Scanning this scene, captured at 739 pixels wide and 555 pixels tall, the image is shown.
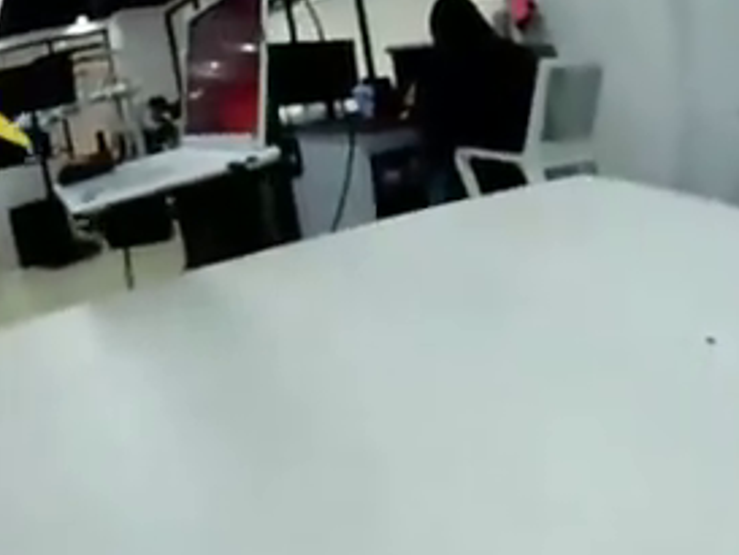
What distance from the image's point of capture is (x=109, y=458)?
296mm

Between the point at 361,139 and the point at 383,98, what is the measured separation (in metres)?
0.254

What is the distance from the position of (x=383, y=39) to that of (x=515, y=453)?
3.684 meters

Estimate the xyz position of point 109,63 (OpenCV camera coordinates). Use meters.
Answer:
(-2.099, -1.888, 4.284)

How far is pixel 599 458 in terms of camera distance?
0.290 m

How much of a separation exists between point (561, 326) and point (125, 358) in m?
0.353

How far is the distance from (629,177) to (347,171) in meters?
1.030

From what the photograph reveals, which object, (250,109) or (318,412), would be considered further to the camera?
(250,109)

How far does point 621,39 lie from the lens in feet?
5.841

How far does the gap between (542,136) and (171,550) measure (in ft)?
5.854

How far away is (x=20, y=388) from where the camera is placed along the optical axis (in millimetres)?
378

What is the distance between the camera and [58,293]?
8.436 feet

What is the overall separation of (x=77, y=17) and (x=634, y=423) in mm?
5465

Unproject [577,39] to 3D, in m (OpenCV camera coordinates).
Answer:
(0.838, -0.883, 1.944)

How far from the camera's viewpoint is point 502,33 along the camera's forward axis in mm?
2236

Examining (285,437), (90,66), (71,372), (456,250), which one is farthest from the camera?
(90,66)

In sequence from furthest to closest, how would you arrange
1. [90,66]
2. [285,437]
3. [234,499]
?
1. [90,66]
2. [285,437]
3. [234,499]

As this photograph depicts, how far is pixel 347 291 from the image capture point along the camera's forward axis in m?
0.539

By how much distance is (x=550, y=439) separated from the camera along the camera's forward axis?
31.0cm

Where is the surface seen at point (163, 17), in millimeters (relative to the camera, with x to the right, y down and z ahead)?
(-1711, -2408, 4579)

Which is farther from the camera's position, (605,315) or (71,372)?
(605,315)

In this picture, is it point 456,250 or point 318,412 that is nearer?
point 318,412

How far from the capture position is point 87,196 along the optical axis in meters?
0.618
